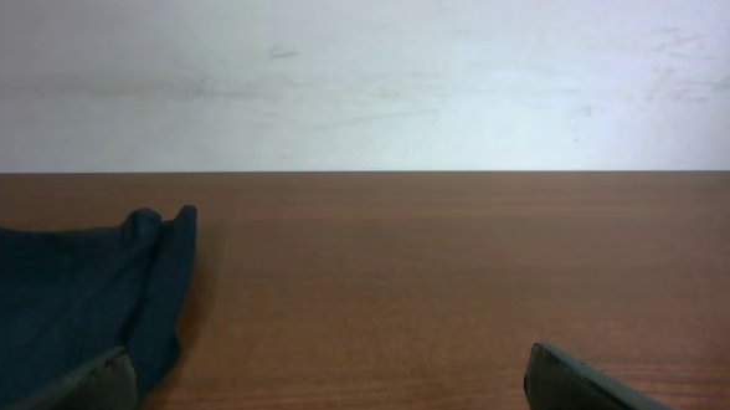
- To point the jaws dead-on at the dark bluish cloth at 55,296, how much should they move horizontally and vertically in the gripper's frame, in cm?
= left 22.0, down 11.8
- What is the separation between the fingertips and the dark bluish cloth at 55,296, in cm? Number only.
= 31.2
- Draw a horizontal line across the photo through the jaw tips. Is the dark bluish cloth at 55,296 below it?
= no
